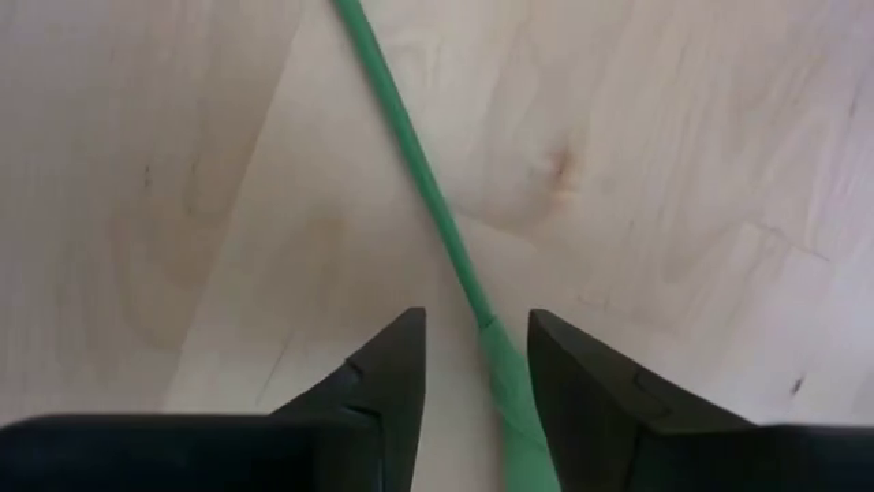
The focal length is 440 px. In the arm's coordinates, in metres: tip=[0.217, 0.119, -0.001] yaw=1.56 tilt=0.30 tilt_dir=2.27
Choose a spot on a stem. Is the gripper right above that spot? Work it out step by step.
Stem: pixel (451, 246)
Spot straight below the gripper: (466, 307)
Error right in the image: about -0.004 m
Error up in the image: about 0.017 m
Image right, in the arm's axes = (cos(yaw), sin(yaw)) = (cos(1.56), sin(1.56)) = (0.011, 1.000)
Image up, in the arm's axes = (-sin(yaw), cos(yaw)) = (-1.000, 0.011)
Move = error right * image right + error up * image up = -0.004 * (0.011, 1.000) + 0.017 * (-1.000, 0.011) = (-0.017, -0.004) m
New position = tip + move = (0.217, 0.119) + (-0.017, -0.004) = (0.200, 0.115) m
Distance to move = sqrt((-0.017)^2 + (-0.004)^2) = 0.017 m
Lined up (within 0.02 m)? 0.017 < 0.02, so yes
